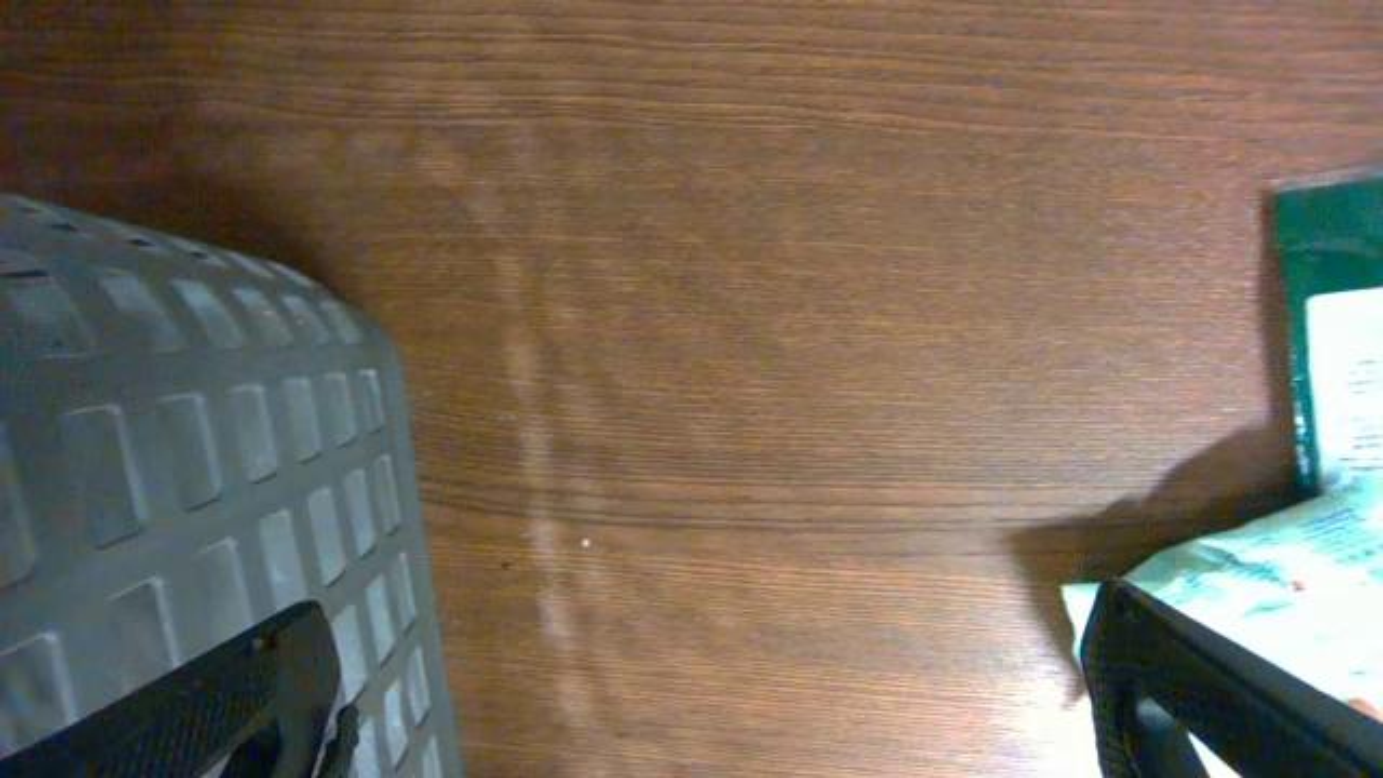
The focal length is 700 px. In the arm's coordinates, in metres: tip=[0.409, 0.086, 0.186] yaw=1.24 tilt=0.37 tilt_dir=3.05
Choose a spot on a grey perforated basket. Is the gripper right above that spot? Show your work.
Grey perforated basket: at (208, 483)
Spot straight below the gripper: (733, 427)
Gap right in the picture: about -0.115 m
Gap up in the picture: about 0.006 m (measured in the arm's xy plane; from this camera angle, the point appears below the landing spot)
Picture right, in the arm's axes = (cos(yaw), sin(yaw)) = (cos(1.24), sin(1.24)) = (0.325, 0.946)
Picture up, in the arm's axes = (-sin(yaw), cos(yaw)) = (-0.946, 0.325)
Move = gap right * picture right + gap up * picture up = -0.115 * (0.325, 0.946) + 0.006 * (-0.946, 0.325) = (-0.043, -0.107) m
Target = tip + move = (0.409, 0.086) + (-0.043, -0.107) = (0.366, -0.021) m
Distance to move = sqrt((-0.043)^2 + (-0.107)^2) = 0.115 m
Lined up (within 0.02 m)? 0.115 >= 0.02, so no
